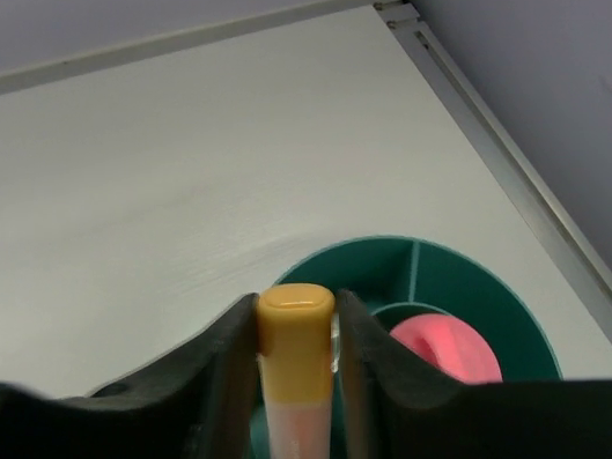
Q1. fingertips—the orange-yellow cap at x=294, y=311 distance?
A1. Approx. 13 mm.

